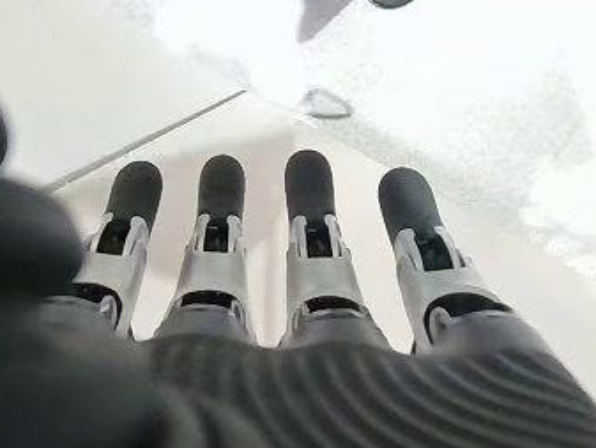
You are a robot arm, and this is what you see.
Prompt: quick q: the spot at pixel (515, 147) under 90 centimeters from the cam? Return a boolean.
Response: true

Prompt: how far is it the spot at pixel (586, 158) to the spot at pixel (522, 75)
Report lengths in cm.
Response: 9.5 centimeters

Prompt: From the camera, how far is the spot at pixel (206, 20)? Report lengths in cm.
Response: 50.9 centimeters

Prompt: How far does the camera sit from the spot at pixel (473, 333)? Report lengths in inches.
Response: 3.5 inches

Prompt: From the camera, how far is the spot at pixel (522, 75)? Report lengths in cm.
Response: 50.0 centimeters

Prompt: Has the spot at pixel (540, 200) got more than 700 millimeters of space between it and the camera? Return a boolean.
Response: false

